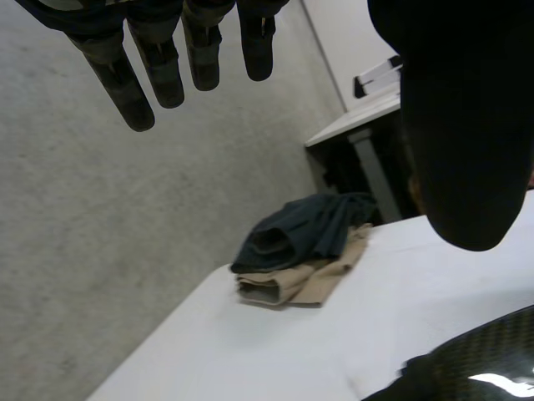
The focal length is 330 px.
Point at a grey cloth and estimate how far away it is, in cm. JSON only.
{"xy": [309, 230], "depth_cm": 56.3}
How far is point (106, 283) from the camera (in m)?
0.68
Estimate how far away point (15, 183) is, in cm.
58.9
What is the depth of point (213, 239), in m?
0.98
